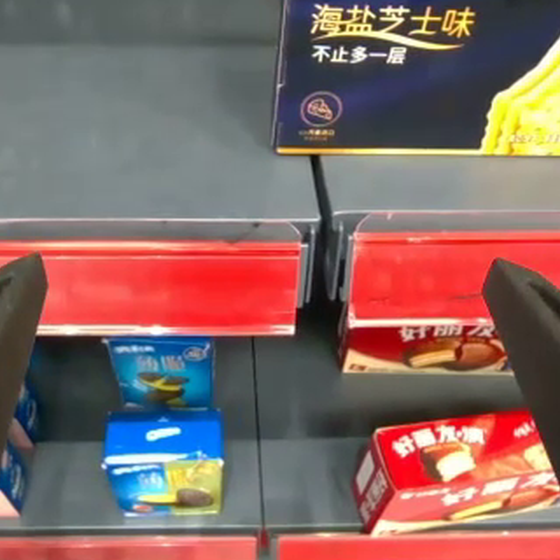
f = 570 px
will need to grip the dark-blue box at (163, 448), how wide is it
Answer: approx. 4.0 in
